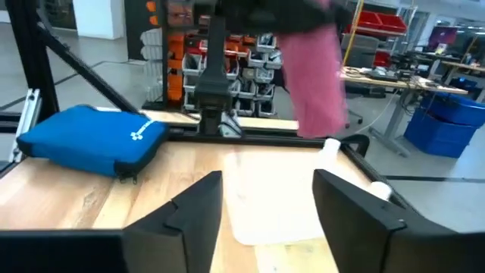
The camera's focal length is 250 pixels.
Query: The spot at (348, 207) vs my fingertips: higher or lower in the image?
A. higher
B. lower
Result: B. lower
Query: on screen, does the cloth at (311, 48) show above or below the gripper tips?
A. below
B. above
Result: B. above
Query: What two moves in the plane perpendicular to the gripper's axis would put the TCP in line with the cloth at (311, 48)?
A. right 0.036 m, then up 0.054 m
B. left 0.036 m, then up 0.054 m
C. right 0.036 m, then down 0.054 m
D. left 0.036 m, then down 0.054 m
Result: A. right 0.036 m, then up 0.054 m
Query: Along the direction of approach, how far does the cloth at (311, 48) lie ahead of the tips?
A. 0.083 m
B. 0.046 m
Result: A. 0.083 m
